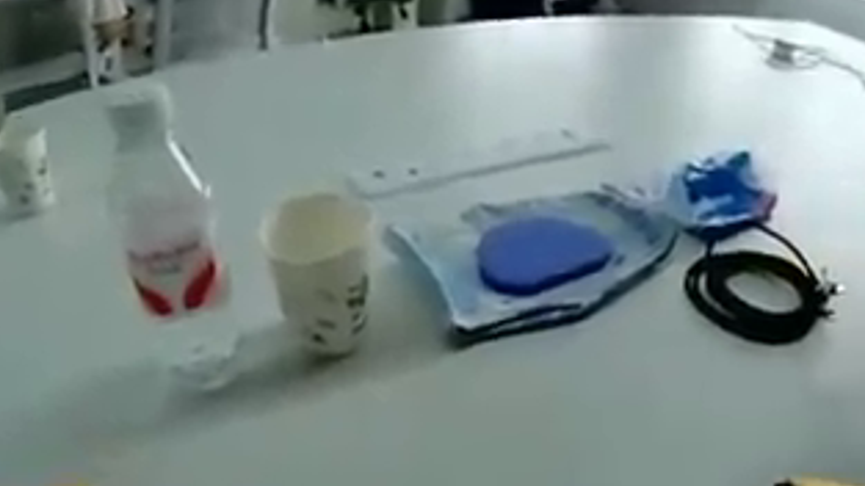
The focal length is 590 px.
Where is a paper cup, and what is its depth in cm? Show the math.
Position in the image: (313, 236)
Opposite edges: (316, 194), (316, 352)
Apparent size = 352 - 194 = 158 px
Physical size ≈ 9.7 cm
Distance from the camera = focal length × physical size / apparent size = 590 × 9.7 / 158 = 36.2 cm
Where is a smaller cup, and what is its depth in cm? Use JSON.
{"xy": [17, 147], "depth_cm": 48.0}
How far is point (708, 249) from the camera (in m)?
0.444
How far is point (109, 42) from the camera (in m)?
1.952
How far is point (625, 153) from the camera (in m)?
0.607
